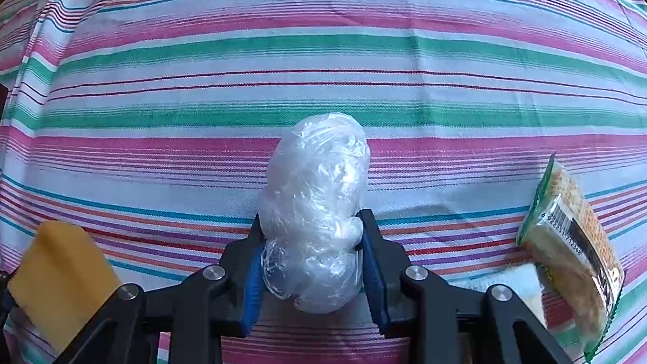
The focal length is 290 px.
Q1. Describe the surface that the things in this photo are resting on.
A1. They are resting on a slightly wrinkled cloth with multicoloured stripes.

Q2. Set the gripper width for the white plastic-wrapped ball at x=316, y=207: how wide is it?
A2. 1.4 in.

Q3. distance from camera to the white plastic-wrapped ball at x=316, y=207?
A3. 3.8 in.

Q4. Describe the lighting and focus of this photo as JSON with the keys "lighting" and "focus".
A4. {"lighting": "soft and fairly even", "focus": "mostly sharp"}

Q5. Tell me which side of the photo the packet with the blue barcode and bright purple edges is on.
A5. The packet with a barcode is on the right, but its edges are green and its barcode is black.

